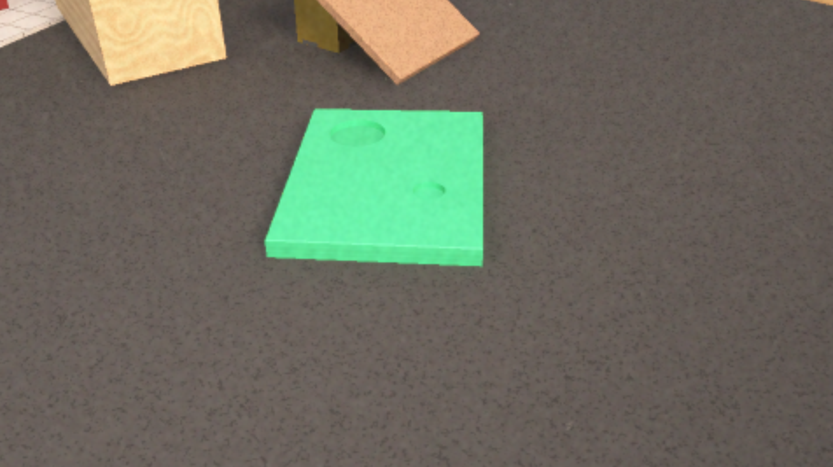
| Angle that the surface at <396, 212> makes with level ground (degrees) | 0 deg |
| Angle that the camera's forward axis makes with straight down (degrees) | 55 deg |
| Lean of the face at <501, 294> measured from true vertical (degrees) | 90 deg |
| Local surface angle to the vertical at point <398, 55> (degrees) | 56 deg |
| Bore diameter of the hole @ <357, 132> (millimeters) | 29 mm |
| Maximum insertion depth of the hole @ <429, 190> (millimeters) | 3 mm |
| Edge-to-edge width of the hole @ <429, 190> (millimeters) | 15 mm |
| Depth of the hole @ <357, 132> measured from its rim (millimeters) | 4 mm |
